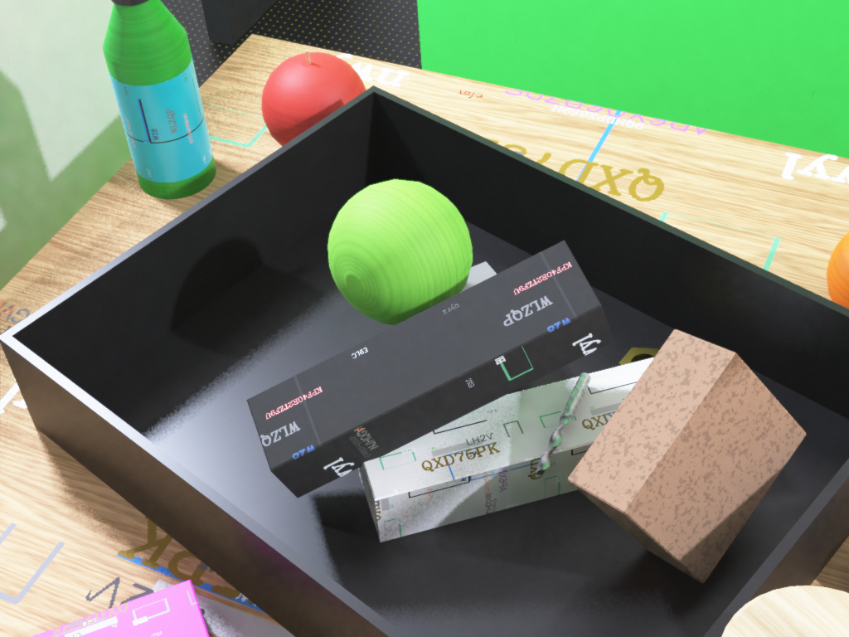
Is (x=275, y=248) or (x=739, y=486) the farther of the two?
(x=275, y=248)

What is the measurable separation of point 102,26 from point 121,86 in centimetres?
26.5

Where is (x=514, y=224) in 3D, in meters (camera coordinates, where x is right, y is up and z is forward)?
(0.058, 0.061, 0.819)

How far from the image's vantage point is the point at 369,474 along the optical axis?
2.153ft

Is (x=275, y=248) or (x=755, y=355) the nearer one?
(x=755, y=355)

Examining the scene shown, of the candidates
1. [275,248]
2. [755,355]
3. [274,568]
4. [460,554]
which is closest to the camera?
[274,568]

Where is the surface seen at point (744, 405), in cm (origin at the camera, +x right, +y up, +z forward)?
(15.2, -4.1, 60.6)

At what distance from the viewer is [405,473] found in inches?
25.80

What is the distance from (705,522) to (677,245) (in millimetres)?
180

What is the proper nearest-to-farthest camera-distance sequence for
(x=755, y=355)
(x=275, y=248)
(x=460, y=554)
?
1. (x=460, y=554)
2. (x=755, y=355)
3. (x=275, y=248)

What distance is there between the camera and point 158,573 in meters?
0.669

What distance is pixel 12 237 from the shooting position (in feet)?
3.391

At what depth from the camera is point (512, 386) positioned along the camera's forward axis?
656 mm

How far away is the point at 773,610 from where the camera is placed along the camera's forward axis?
501 mm

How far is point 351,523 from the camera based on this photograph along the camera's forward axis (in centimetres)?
68.1

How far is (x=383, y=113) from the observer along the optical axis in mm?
848

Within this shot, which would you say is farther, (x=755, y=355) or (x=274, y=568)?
(x=755, y=355)

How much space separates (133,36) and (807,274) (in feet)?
1.483

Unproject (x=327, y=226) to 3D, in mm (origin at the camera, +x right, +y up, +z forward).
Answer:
(-65, 62, 857)

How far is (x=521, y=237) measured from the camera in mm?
822

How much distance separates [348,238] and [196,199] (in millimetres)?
252

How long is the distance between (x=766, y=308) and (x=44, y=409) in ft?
1.333

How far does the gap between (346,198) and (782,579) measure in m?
0.413
